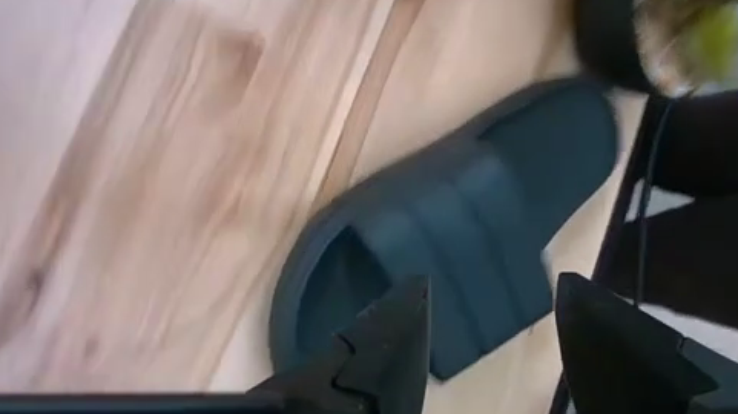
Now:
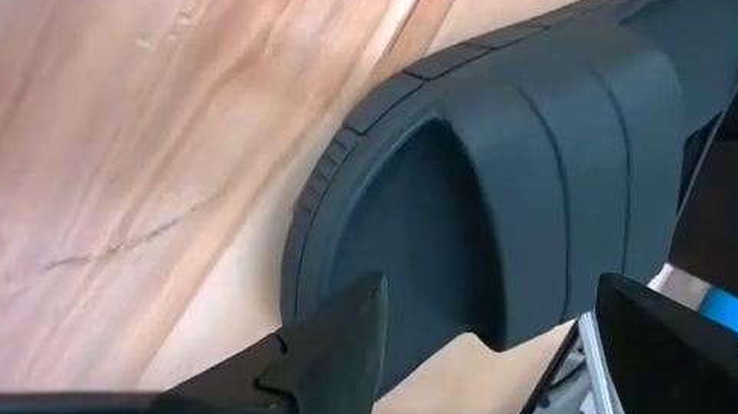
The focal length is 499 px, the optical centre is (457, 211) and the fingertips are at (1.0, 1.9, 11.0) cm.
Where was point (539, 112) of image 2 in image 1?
[413, 211]
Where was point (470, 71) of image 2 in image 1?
[368, 192]
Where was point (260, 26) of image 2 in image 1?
[234, 194]
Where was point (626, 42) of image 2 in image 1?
[471, 153]
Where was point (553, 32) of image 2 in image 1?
[421, 156]
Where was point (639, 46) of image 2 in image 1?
[477, 155]
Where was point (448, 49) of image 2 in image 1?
[360, 180]
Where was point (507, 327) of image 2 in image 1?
[438, 364]
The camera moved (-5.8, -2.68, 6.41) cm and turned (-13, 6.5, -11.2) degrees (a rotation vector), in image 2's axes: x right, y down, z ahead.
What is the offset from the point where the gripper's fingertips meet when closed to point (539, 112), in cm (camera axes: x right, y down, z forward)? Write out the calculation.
Match in image 1: (413, 211)
Lens distortion: small
Without the rotation = (413, 211) rotated by (13, -6.5, 11.2) degrees = (365, 81)
Disparity in x = 365 - 539 = -174 px
Pixels from centre = 365 - 457 = -92 px
Depth = (focal length × move right - pixels from centre × move ahead) / disparity = (499 × (-5.8) - (-92) × 6.41) / (-174) = (-2894.2 - (-589.72)) / (-174) = -2304.48 / (-174) = 13.2 cm
Right of the camera = (x - centre x) × depth / focal length = (539 - 457) × 13.2 / 499 = 2.2 cm
Down from the camera = (y - centre y) × depth / focal length = (112 - 211) × 13.2 / 499 = -2.6 cm
Offset = (right, down, depth) - fingertips = (2.2, -2.6, 13.2) - (1.0, 1.9, 11.0) = (1.2, -4.5, 2.2) cm
Between the fingers? no
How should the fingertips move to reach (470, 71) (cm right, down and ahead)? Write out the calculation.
Match in image 1: (368, 192)
Lens distortion: small
Without the rotation = (368, 192) rotated by (13, -6.5, 11.2) degrees = (321, 50)
Disparity in x = 321 - 470 = -149 px
Pixels from centre = 321 - 457 = -136 px
Depth = (focal length × move right - pixels from centre × move ahead) / disparity = (499 × (-5.8) - (-136) × 6.41) / (-149) = (-2894.2 - (-871.76)) / (-149) = -2022.44 / (-149) = 13.6 cm
Right of the camera = (x - centre x) × depth / focal length = (470 - 457) × 13.6 / 499 = 0.4 cm
Down from the camera = (y - centre y) × depth / focal length = (71 - 211) × 13.6 / 499 = -3.8 cm
Offset = (right, down, depth) - fingertips = (0.4, -3.8, 13.6) - (1.0, 1.9, 11.0) = (-0.6, -5.7, 2.6) cm
Between the fingers? no
